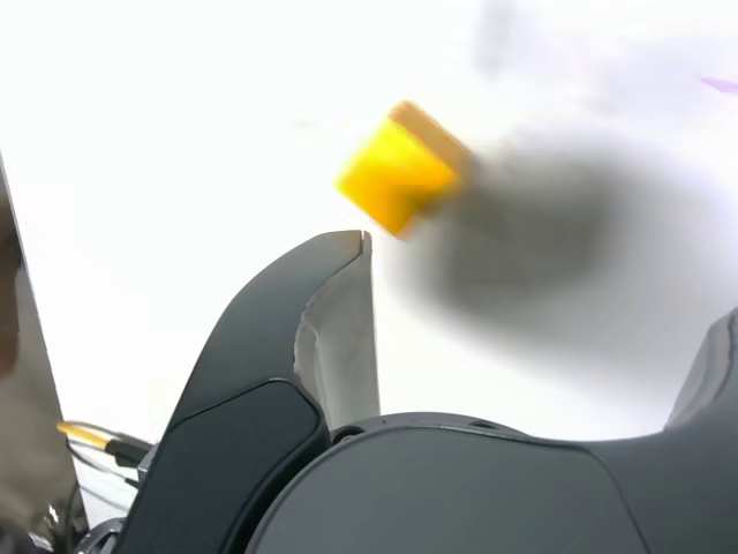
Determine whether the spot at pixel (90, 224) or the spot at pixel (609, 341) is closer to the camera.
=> The spot at pixel (609, 341)
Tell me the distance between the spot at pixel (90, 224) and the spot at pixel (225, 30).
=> 172 mm
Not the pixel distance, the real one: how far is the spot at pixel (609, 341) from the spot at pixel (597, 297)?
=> 30 mm
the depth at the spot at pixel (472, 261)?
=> 247 mm
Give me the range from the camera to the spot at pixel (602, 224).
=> 219 mm
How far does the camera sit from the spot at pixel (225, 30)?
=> 219 mm
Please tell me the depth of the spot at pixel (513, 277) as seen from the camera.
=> 246 mm
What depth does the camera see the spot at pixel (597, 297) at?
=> 239 mm
